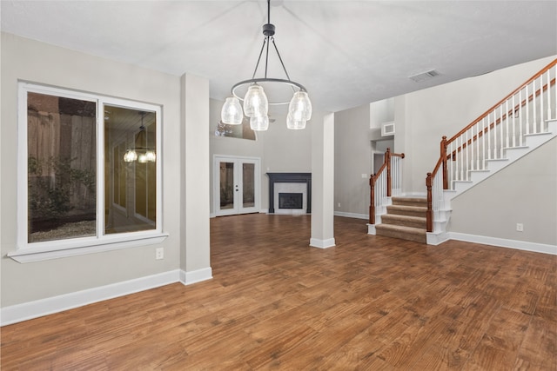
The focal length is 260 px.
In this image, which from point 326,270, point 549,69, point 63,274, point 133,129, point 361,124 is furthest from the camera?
point 361,124

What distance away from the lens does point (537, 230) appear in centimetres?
429

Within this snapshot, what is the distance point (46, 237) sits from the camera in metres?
2.38

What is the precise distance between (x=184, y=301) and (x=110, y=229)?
1096 mm

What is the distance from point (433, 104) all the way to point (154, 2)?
6753mm

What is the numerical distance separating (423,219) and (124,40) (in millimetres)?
5613

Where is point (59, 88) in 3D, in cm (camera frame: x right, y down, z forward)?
(-206, -92, 241)

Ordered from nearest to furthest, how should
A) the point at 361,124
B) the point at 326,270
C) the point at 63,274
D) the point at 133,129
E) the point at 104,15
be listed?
the point at 104,15 → the point at 63,274 → the point at 133,129 → the point at 326,270 → the point at 361,124

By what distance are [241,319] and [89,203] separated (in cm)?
191

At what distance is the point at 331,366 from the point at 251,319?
81 cm

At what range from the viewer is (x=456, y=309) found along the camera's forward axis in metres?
2.40

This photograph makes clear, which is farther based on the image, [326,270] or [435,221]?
[435,221]

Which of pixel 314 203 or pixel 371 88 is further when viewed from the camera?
pixel 314 203

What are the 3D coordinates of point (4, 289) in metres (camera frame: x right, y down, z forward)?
(-2.30, 0.88, 2.15)

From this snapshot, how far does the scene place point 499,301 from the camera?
2562 mm

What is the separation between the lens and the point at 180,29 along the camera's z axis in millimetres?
2068

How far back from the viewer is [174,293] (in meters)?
2.76

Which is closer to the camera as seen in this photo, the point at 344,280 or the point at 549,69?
the point at 344,280

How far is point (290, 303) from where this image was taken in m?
2.52

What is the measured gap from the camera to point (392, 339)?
1953 mm

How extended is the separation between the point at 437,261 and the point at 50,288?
15.4 feet

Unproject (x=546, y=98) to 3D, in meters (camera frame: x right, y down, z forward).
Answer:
(4.73, -1.54, 4.52)

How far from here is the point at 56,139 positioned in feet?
7.98
